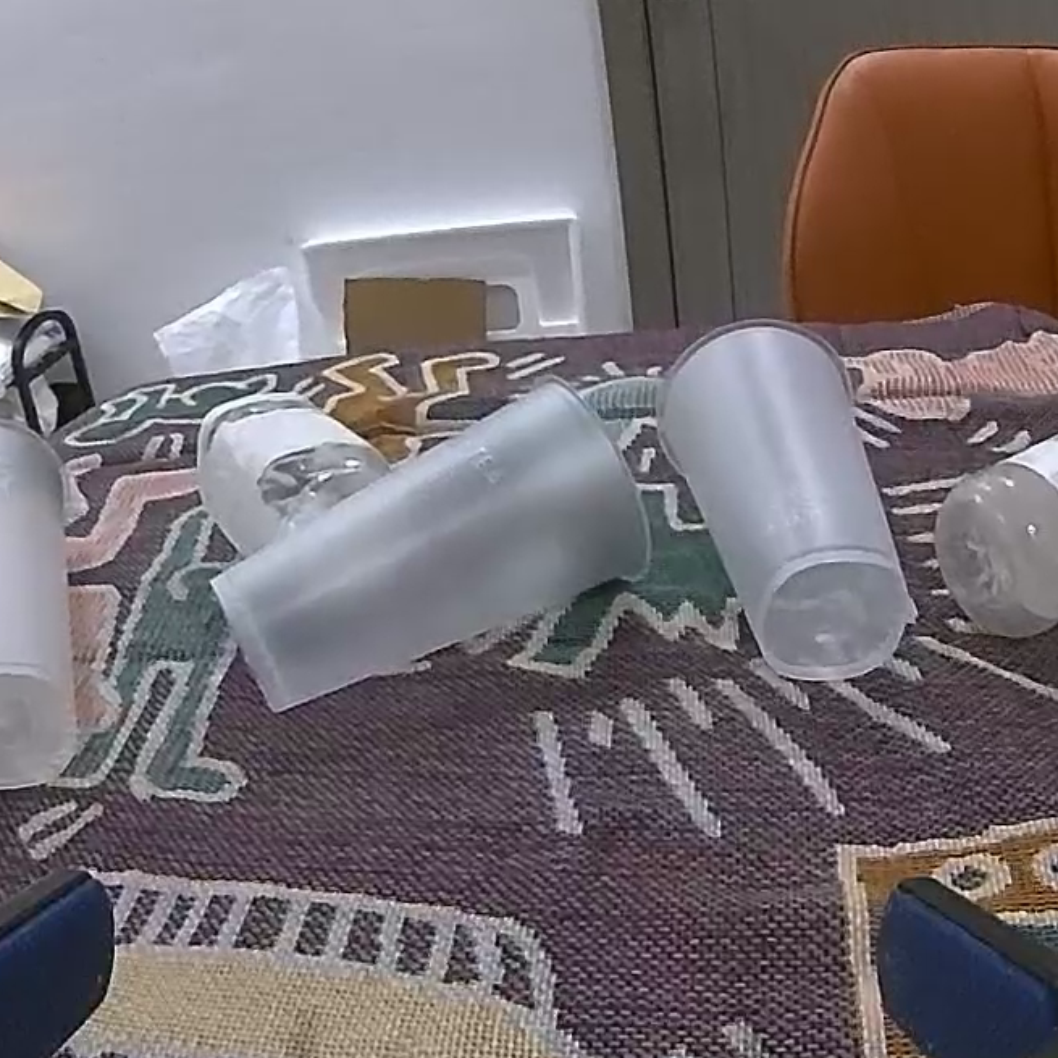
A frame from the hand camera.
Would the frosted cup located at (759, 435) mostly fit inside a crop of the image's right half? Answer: Yes
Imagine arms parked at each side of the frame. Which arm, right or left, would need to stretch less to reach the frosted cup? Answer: Right
